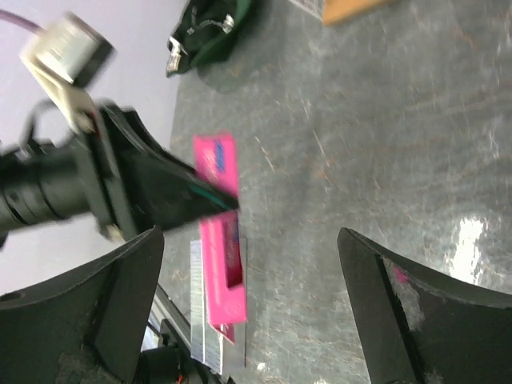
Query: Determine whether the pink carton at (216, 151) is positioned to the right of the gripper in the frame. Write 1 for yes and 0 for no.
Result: 0
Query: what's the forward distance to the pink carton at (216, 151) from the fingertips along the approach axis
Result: 9.9 centimeters along the approach axis.
